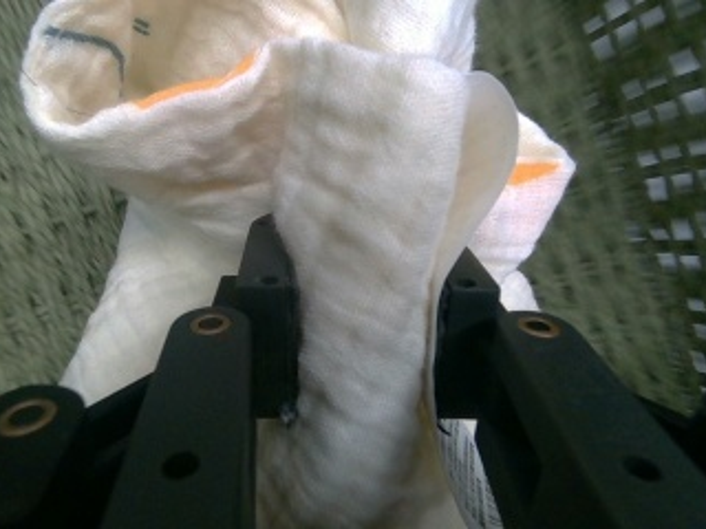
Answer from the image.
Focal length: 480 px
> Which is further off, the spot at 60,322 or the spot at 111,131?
It would be the spot at 60,322.
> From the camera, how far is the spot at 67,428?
Depth: 0.055 meters.
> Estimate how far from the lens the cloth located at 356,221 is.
About 0.087 meters.
